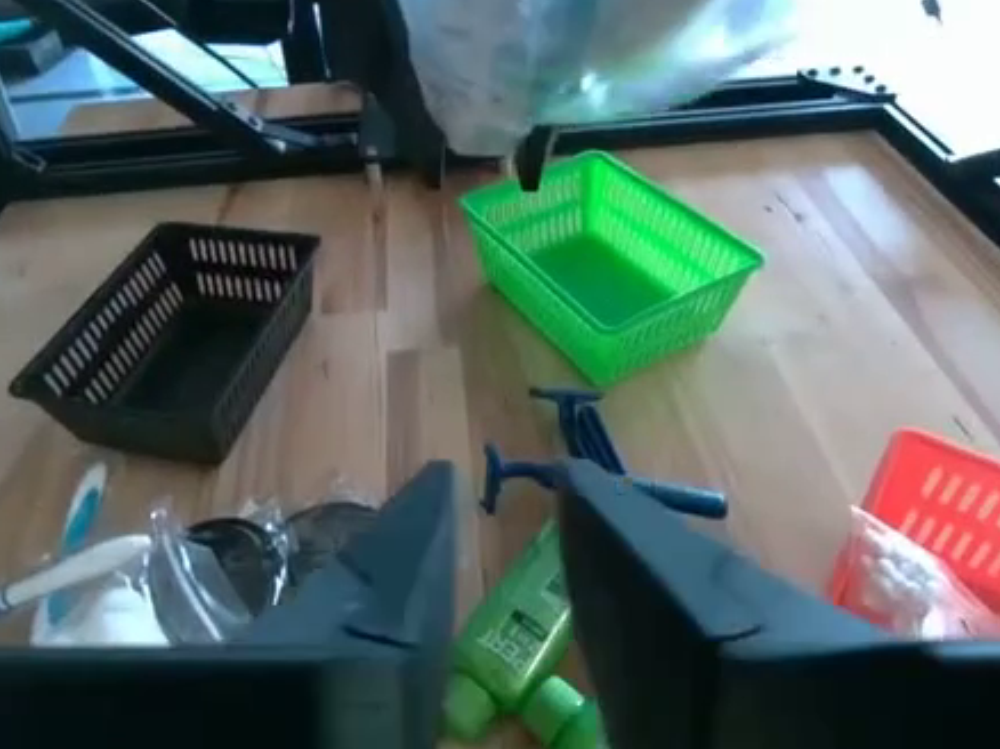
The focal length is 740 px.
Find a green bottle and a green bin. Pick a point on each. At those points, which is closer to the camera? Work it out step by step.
Green bottle: pixel (510, 647), depth ≈ 28.0 cm
Green bin: pixel (622, 270), depth ≈ 48.0 cm
Comparison: 28.0 < 48.0
Answer: green bottle
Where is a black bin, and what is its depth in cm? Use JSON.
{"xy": [149, 377], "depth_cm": 43.6}
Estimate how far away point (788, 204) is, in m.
0.531
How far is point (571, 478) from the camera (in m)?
0.097
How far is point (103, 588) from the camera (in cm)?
30.3
